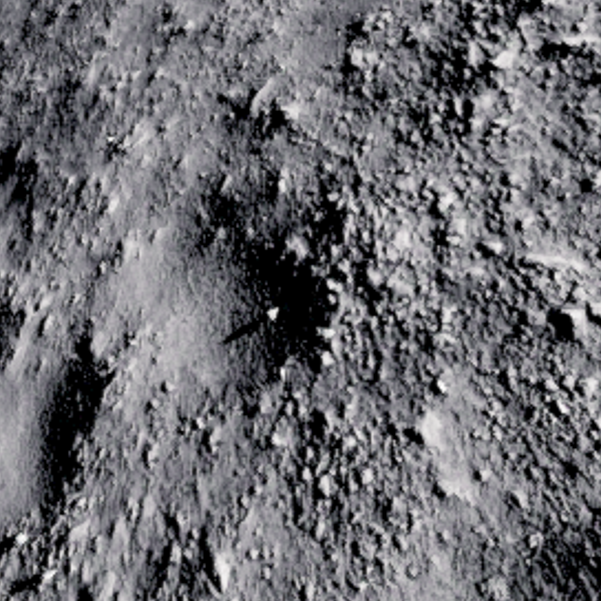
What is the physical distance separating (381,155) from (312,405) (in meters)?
0.92

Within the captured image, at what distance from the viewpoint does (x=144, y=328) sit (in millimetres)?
2830

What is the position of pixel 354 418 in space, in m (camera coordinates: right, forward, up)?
(0.13, 2.14, -0.32)

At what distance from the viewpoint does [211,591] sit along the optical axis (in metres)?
2.14

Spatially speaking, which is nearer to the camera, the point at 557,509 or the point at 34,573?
the point at 557,509

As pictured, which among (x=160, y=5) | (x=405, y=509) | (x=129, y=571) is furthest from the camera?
(x=160, y=5)

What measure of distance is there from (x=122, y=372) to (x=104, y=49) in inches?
101

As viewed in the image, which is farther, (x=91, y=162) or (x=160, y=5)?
(x=160, y=5)

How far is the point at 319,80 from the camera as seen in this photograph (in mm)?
2948

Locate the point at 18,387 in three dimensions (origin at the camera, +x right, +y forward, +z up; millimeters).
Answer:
(-1288, 3119, -391)

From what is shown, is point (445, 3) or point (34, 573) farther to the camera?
point (445, 3)

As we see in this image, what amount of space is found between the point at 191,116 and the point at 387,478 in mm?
2078

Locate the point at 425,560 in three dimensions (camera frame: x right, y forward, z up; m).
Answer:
(0.28, 1.87, -0.61)

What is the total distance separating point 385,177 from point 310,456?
97 centimetres

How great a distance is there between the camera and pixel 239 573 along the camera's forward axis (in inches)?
83.4

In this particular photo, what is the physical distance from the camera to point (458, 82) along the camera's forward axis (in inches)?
99.1

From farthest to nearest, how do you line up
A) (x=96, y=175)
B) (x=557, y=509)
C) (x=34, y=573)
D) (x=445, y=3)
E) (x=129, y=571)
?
(x=96, y=175) > (x=445, y=3) > (x=34, y=573) > (x=129, y=571) > (x=557, y=509)

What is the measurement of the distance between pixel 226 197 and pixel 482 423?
144cm

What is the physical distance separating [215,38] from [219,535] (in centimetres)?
252

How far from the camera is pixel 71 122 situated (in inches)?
162

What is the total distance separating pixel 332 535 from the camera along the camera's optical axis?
2.02 meters

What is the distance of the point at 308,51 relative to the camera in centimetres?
309

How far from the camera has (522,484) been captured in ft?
6.02
